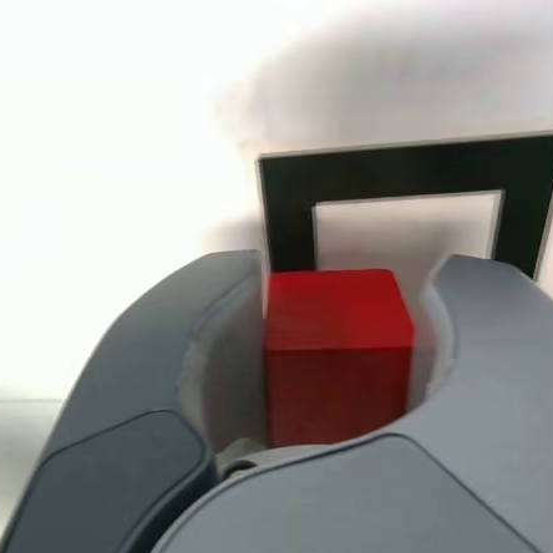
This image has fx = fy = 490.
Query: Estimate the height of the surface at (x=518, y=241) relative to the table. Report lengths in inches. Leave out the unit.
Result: 0.0
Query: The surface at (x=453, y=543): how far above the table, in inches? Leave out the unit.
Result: 5.1
